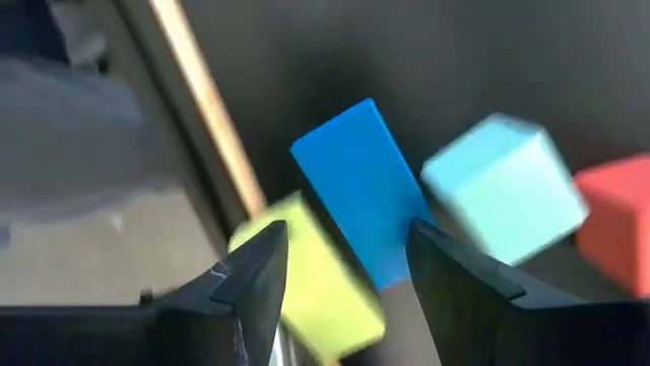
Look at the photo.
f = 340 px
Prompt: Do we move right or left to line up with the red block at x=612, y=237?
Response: Confirmed: right.

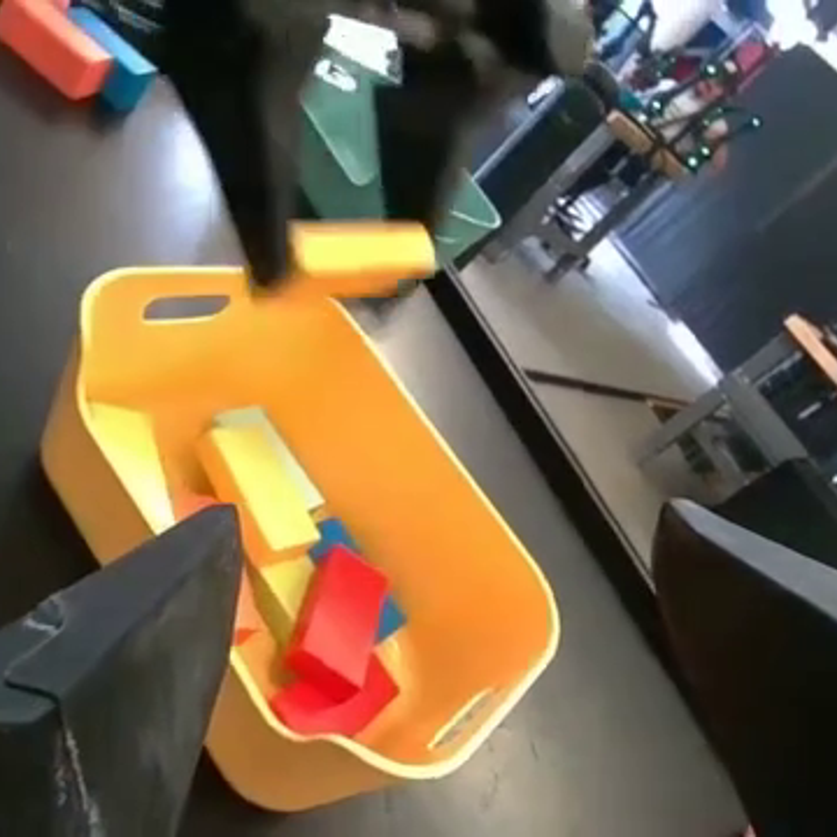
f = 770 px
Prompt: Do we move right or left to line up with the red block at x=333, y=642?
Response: Confirmed: left.

